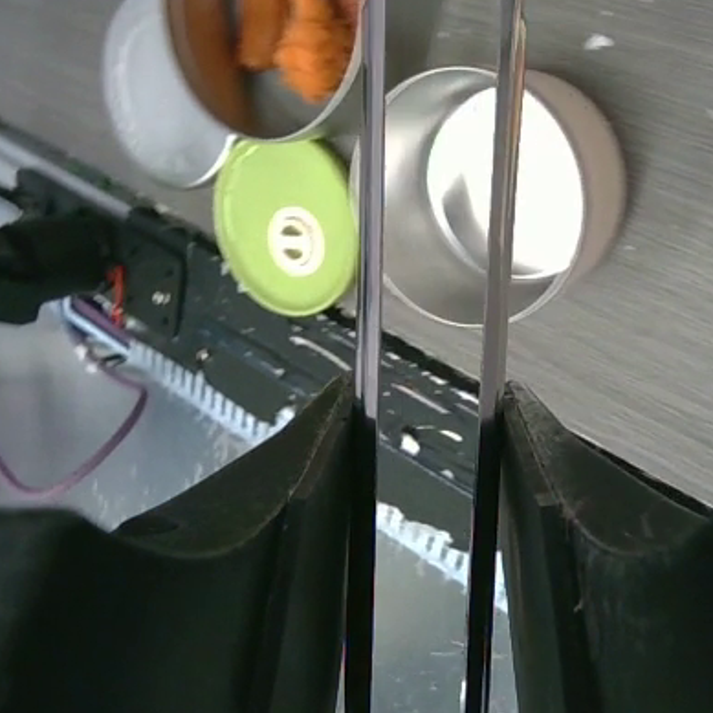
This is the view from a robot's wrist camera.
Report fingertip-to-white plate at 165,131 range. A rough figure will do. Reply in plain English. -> It's 0.39 metres.
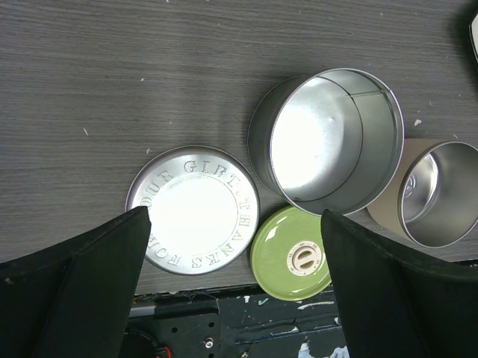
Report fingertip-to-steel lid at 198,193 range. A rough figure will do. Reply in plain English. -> It's 0.14 metres.
